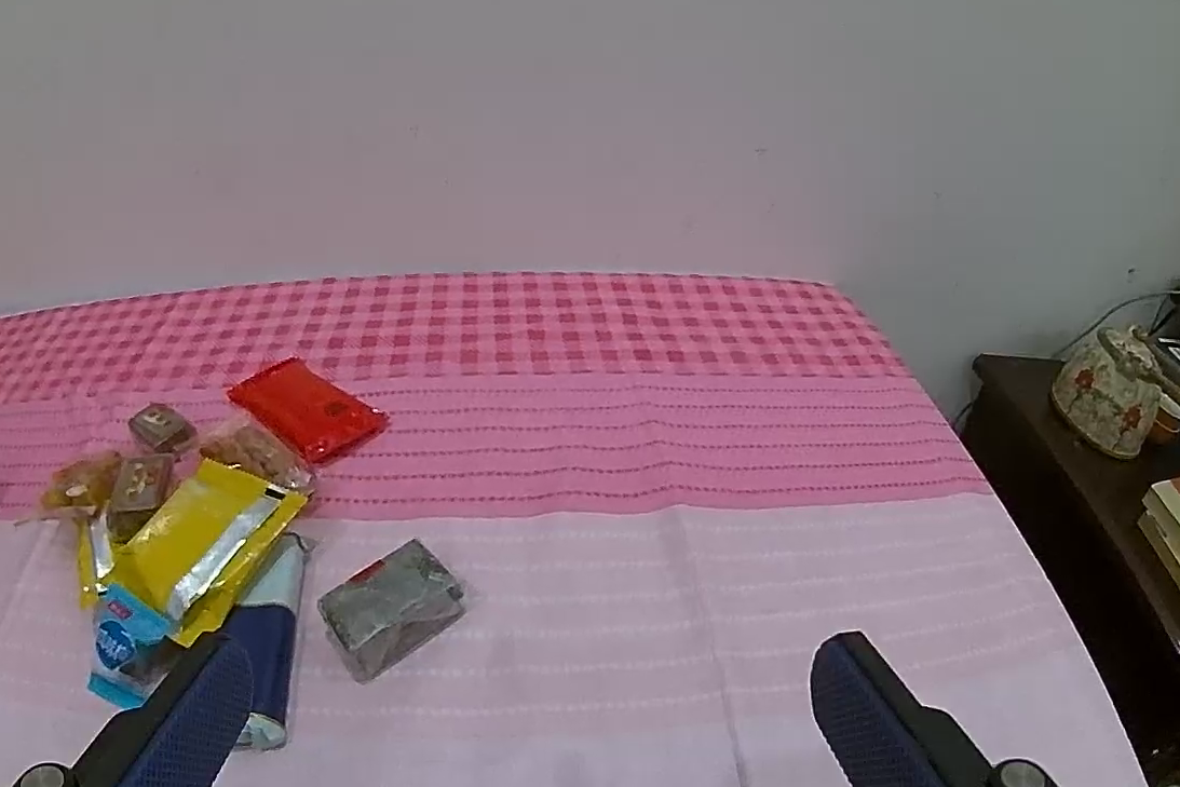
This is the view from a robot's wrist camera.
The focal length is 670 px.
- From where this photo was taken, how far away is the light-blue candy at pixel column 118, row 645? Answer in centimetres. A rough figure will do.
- roughly 25 centimetres
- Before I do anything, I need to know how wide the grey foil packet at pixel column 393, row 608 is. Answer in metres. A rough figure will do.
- roughly 0.04 metres
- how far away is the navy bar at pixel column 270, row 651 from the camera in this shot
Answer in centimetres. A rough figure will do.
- roughly 28 centimetres
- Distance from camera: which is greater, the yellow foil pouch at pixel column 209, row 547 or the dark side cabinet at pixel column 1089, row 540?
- the dark side cabinet
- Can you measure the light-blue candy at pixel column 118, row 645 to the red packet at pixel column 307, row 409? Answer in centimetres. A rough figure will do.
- roughly 20 centimetres
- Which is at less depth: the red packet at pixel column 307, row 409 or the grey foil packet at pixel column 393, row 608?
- the grey foil packet
